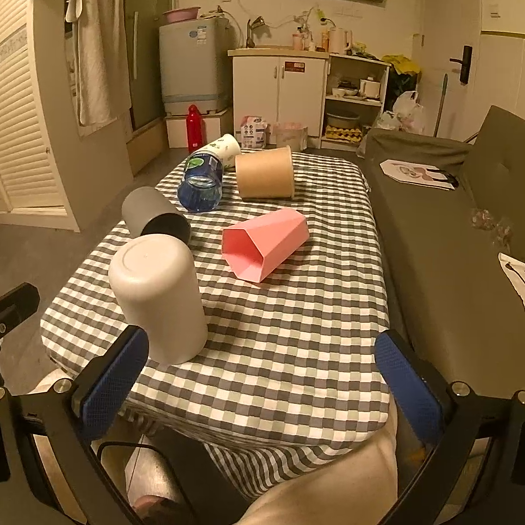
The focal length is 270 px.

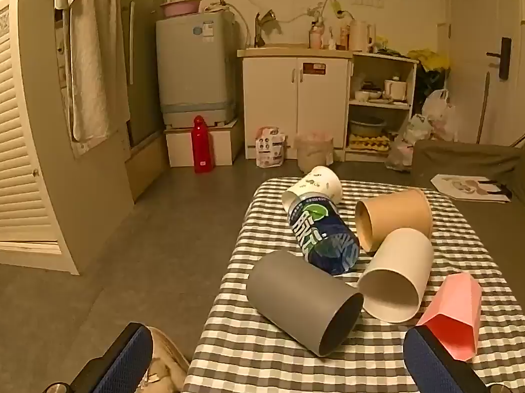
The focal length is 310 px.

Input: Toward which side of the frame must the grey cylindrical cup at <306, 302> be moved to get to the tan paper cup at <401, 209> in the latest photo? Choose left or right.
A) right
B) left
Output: A) right
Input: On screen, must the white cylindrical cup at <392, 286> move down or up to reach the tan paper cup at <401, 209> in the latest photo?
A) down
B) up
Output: B) up
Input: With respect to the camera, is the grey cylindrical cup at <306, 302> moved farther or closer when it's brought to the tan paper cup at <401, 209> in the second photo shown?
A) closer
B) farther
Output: B) farther
